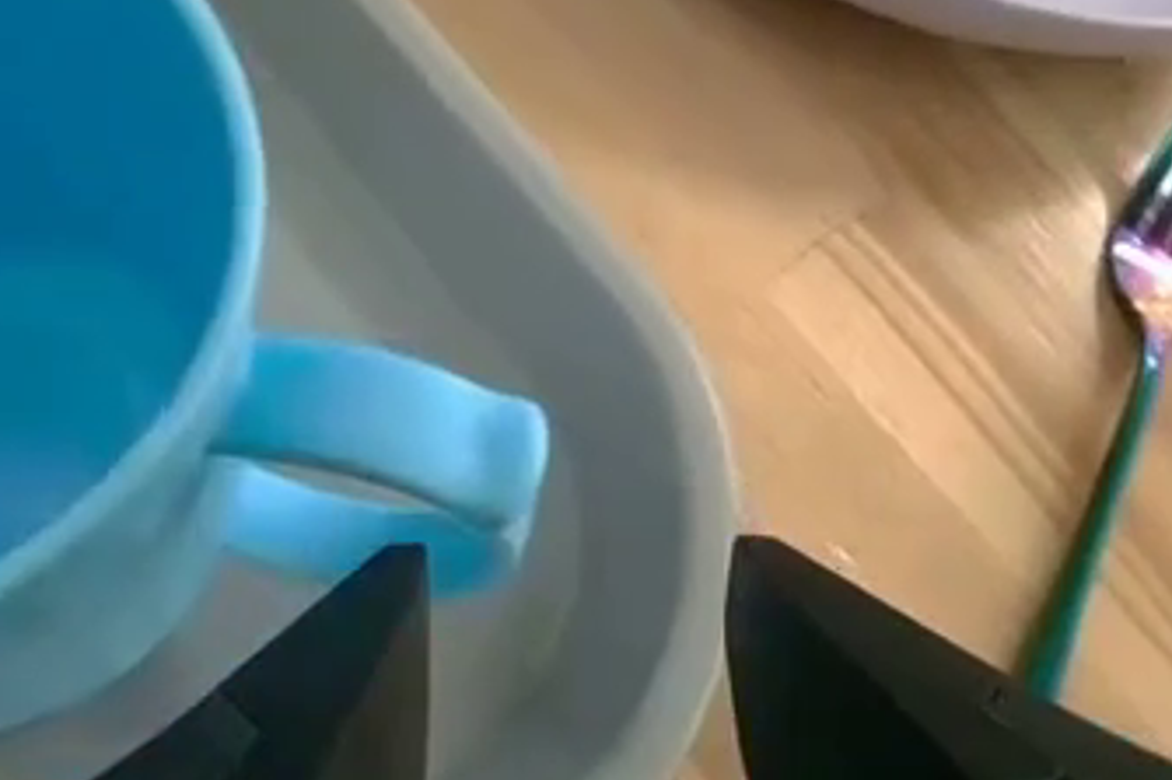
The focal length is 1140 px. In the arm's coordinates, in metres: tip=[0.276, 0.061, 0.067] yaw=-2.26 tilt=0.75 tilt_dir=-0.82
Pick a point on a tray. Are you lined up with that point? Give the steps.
Tray: at (579, 652)
Spot straight below the gripper: (469, 694)
Offset right in the picture ≈ 0.018 m
Offset up in the picture ≈ 0.006 m
Picture right, in the arm's axes = (cos(yaw), sin(yaw)) = (cos(-2.26), sin(-2.26)) = (-0.636, -0.772)
Picture up, in the arm's axes = (-sin(yaw), cos(yaw)) = (0.772, -0.636)
Move = offset right · picture right + offset up · picture up = 0.018 · (-0.636, -0.772) + 0.006 · (0.772, -0.636) = (-0.007, -0.018) m
New position = tip + move = (0.276, 0.061) + (-0.007, -0.018) = (0.269, 0.043) m
Distance to move = √((-0.007)² + (-0.018)²) = 0.019 m
Lined up (within 0.02 m)? 0.019 < 0.02, so yes
